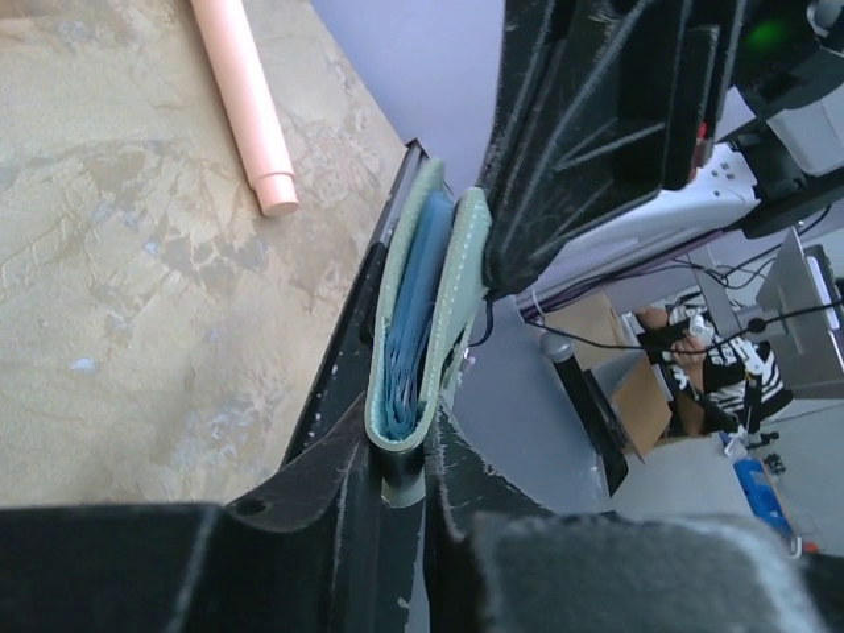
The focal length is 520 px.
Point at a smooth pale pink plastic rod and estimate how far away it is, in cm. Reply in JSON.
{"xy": [224, 25], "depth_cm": 35.0}
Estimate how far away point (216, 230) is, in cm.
30.8
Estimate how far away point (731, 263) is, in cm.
74.7
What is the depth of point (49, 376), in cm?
19.7
